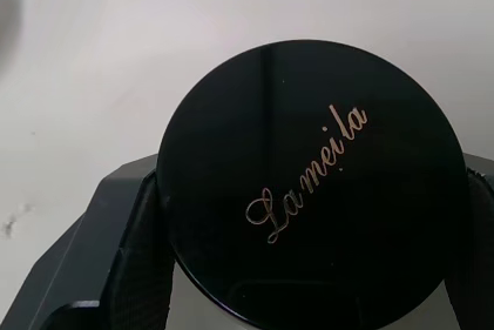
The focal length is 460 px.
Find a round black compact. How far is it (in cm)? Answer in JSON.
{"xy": [311, 174], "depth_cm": 7.5}
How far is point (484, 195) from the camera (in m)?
0.071
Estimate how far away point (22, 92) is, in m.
0.126
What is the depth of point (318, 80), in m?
0.081
